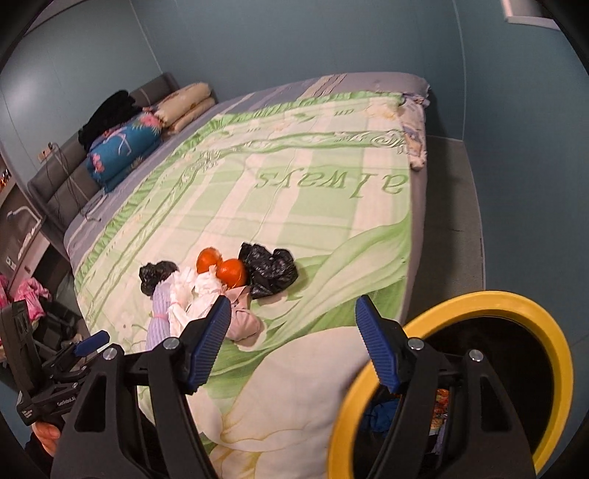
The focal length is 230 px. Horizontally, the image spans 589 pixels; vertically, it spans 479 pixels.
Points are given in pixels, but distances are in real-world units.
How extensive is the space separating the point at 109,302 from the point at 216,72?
6.759ft

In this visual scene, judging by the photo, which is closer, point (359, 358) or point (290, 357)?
point (359, 358)

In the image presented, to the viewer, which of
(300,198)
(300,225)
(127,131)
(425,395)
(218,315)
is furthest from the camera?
(127,131)

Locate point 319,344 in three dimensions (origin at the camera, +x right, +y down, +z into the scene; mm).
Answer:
(31, 128, 254)

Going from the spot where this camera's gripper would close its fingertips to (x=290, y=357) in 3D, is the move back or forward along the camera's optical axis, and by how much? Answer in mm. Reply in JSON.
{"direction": "forward", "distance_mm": 122}

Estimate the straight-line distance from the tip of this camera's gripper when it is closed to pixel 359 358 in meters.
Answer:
0.16

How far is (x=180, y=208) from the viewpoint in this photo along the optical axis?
602mm

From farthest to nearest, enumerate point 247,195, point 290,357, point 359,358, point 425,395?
point 247,195 > point 290,357 > point 359,358 > point 425,395

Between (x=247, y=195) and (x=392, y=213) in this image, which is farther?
(x=247, y=195)

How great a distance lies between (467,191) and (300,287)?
1103 millimetres

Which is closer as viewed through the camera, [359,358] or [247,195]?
[359,358]

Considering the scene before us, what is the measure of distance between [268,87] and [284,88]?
323 millimetres

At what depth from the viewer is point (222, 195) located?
56.1 cm

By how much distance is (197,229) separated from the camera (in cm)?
50.1

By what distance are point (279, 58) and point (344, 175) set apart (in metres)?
1.53

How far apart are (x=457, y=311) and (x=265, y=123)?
850 millimetres

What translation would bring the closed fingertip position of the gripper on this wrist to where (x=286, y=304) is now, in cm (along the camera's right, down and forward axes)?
(-1.2, 5.4, 17.5)

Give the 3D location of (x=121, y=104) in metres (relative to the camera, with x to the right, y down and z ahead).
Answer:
(-1.307, -1.017, 1.100)

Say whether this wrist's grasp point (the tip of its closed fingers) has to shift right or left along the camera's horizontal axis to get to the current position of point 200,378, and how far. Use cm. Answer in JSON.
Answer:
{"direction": "left", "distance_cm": 3.6}

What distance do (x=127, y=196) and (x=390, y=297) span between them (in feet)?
4.12

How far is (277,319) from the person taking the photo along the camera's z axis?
11.47 inches

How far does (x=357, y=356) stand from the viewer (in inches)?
9.04

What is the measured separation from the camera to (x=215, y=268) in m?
0.37

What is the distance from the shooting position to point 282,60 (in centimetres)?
132.1

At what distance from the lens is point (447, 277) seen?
0.69 meters

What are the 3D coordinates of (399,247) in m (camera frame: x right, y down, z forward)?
(0.160, 0.012, 0.318)

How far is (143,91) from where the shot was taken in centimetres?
156.3
